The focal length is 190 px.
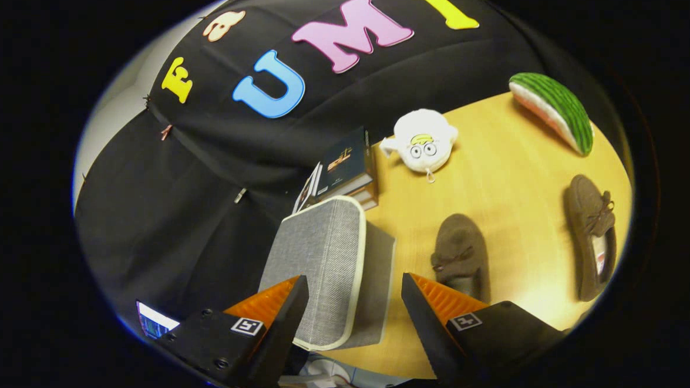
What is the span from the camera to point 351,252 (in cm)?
25.4

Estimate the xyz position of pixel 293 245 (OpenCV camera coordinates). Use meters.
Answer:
(-0.091, 0.104, 0.321)

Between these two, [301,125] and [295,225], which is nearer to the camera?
[295,225]

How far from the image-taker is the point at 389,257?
356 mm

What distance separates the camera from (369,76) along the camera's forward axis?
1.894 ft

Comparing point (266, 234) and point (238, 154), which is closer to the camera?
point (238, 154)

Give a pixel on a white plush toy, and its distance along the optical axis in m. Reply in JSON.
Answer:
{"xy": [421, 140], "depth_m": 0.400}

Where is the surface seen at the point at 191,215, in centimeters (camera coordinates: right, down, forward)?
(-87.6, 12.8, 82.8)

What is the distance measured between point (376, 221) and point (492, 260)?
0.305 meters

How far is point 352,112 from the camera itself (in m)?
0.715

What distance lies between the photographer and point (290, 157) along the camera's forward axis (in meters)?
0.932

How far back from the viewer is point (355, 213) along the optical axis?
287mm

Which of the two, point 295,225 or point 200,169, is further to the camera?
point 200,169

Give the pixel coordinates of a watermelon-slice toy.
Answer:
(553, 111)

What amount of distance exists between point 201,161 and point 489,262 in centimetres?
140.1

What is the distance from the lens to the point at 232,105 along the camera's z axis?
71.0cm

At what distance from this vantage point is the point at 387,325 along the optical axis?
0.277 m

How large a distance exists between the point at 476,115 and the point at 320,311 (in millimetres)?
661

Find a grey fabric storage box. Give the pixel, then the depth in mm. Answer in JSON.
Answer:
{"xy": [333, 269], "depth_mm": 235}

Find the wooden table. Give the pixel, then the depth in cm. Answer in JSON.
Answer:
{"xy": [514, 175], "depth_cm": 27.1}

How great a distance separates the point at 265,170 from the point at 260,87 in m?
0.543
